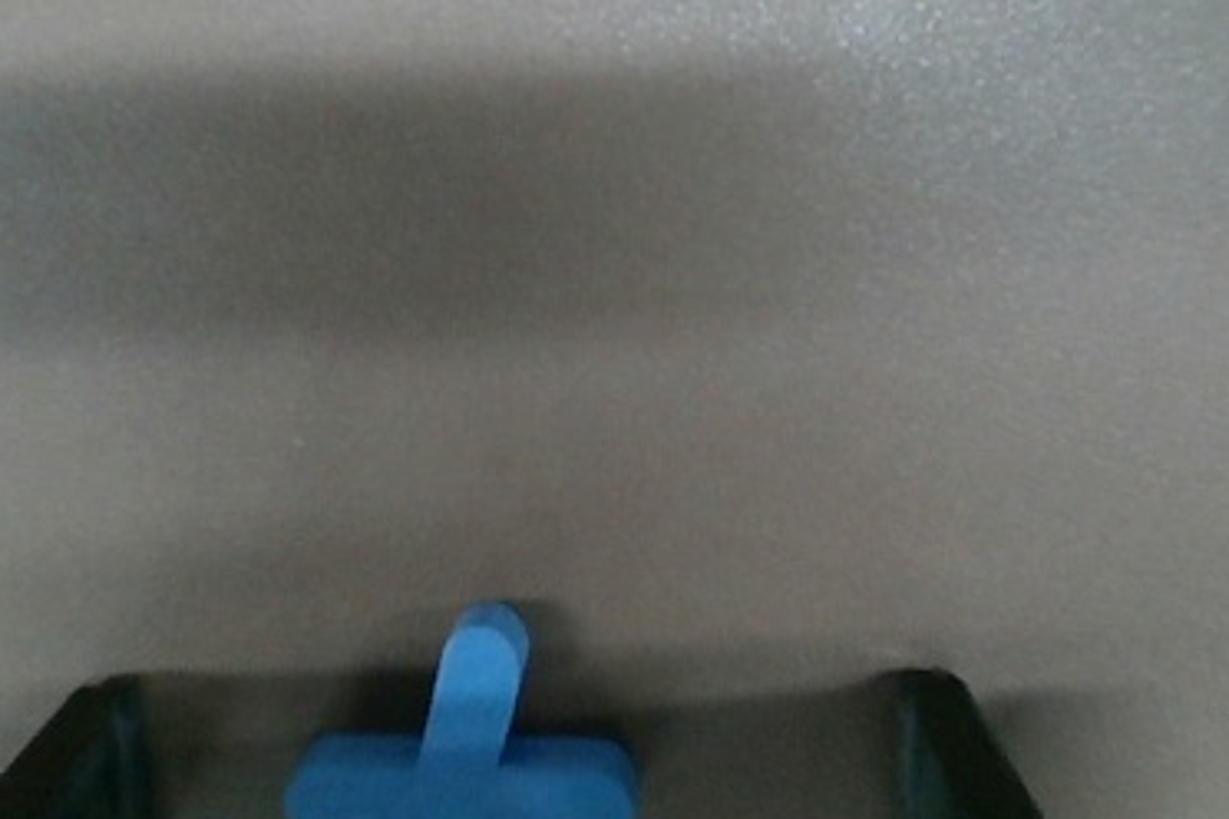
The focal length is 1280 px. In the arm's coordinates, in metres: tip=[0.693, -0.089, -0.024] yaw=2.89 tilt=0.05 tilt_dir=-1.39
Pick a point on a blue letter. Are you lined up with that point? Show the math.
Blue letter: at (457, 787)
Going straight down, the gripper lands at: (524, 701)
Offset right in the image: about -0.004 m
Offset up in the image: about 0.003 m
Image right, in the arm's axes = (cos(yaw), sin(yaw)) = (cos(2.89), sin(2.89)) = (-0.969, 0.249)
Image up, in the arm's axes = (-sin(yaw), cos(yaw)) = (-0.249, -0.969)
Move = offset right * image right + offset up * image up = -0.004 * (-0.969, 0.249) + 0.003 * (-0.249, -0.969) = (0.003, -0.004) m
New position = tip + move = (0.693, -0.089) + (0.003, -0.004) = (0.696, -0.093) m
Distance to move = sqrt(0.003^2 + (-0.004)^2) = 0.005 m
Lined up (within 0.02 m)? 0.005 < 0.02, so yes
